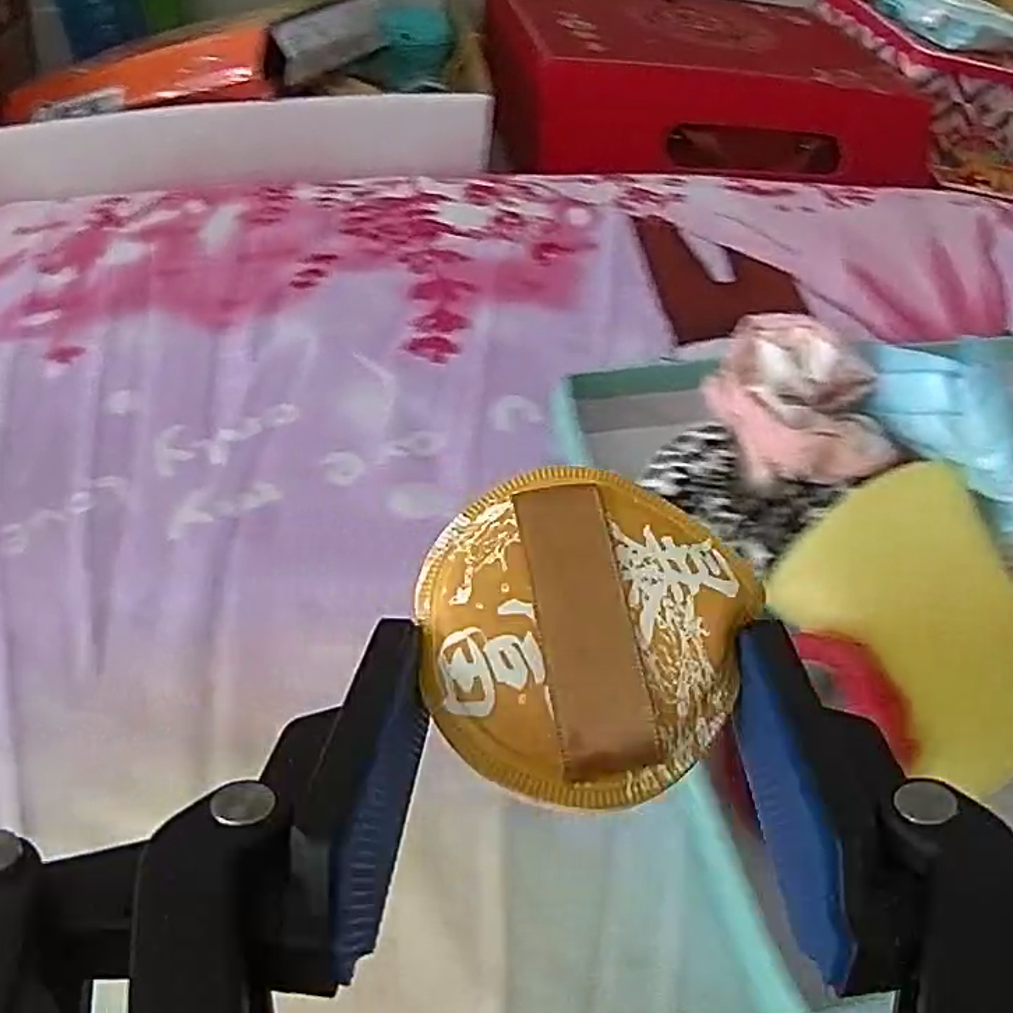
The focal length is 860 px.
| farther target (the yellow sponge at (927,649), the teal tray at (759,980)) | yellow sponge |
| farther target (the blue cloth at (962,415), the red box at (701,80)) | red box |
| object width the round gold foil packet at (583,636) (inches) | 2.0 |
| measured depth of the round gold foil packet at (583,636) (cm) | 11.3 |
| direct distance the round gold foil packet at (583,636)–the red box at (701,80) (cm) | 54.8 |
